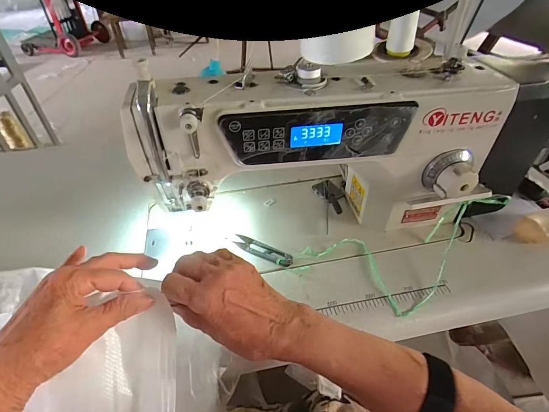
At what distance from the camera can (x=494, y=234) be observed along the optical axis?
44.8 centimetres

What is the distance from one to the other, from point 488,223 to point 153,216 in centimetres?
49.7

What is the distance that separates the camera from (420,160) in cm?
39.0

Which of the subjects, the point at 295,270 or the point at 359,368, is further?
the point at 295,270

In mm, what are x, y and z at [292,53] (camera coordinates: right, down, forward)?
(38, -325, 687)

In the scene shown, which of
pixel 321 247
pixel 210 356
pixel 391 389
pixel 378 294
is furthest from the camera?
pixel 321 247

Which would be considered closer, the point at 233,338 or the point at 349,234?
the point at 233,338

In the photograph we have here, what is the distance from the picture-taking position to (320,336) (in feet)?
0.916

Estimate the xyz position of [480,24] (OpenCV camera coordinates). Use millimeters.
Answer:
(1049, -924, 1637)

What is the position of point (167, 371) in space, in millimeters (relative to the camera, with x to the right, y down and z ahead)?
(-97, 150, 292)

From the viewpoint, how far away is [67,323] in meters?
0.230

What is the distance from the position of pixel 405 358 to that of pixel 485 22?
1931mm

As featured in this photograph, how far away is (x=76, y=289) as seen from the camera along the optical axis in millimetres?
245

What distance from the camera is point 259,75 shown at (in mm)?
361

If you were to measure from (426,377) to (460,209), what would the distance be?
26.0 centimetres

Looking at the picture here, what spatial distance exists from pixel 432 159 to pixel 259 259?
253 mm

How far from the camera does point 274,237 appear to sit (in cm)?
47.3

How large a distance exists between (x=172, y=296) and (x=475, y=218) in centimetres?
42.8

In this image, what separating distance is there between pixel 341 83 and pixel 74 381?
0.374 metres

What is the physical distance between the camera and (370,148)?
1.188 feet

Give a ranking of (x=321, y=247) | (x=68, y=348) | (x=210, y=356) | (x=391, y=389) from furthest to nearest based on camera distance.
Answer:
(x=321, y=247) > (x=210, y=356) > (x=391, y=389) > (x=68, y=348)

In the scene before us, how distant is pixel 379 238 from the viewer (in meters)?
0.458

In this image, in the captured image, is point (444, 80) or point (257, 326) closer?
point (257, 326)
